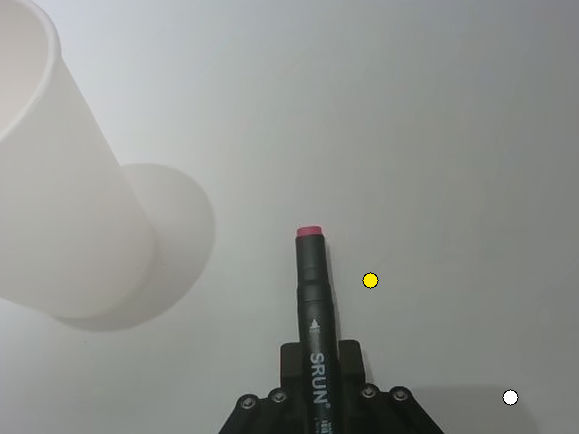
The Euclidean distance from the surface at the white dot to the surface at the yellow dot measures 3 in.
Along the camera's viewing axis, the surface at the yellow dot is 8 in out.
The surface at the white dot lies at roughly 7 in from the camera.
